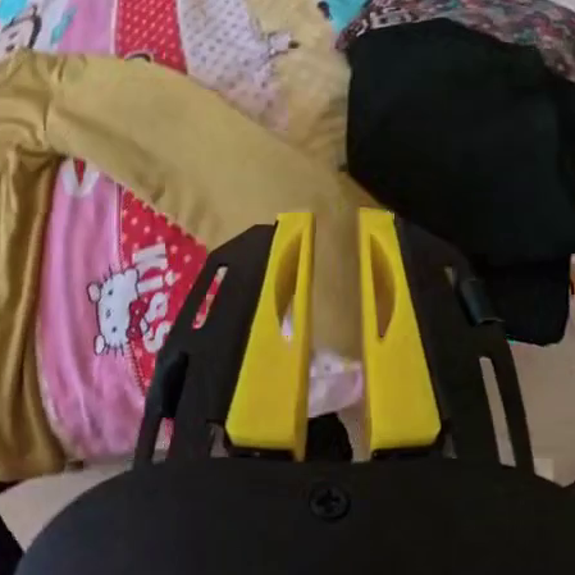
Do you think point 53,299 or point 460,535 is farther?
point 53,299

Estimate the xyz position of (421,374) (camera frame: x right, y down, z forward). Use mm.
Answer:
(27, 19, 70)

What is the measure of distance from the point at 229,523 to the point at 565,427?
1441mm

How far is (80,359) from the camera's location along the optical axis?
349mm

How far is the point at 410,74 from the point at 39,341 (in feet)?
1.59

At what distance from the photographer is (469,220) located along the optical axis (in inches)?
10.82

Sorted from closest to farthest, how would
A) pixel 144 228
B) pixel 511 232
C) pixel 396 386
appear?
pixel 396 386
pixel 511 232
pixel 144 228

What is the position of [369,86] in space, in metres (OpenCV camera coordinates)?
(0.078, -0.195, 0.305)

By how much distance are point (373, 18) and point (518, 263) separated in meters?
0.39

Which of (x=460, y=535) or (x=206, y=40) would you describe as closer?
(x=460, y=535)

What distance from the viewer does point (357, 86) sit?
313 millimetres

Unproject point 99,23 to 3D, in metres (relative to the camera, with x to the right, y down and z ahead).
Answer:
(-0.324, -0.407, 0.438)

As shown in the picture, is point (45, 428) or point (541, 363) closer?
point (45, 428)

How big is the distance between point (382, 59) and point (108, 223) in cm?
34.8

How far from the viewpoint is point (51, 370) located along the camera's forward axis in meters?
0.35

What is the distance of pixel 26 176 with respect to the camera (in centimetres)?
37.9

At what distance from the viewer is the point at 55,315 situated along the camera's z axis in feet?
1.18

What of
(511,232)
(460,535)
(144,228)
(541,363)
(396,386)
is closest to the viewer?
(460,535)

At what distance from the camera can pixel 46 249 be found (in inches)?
14.84

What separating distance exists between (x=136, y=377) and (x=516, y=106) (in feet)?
1.54

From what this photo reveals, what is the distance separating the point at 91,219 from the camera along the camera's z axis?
381 millimetres

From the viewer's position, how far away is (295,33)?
0.41 meters

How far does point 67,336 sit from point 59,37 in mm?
489
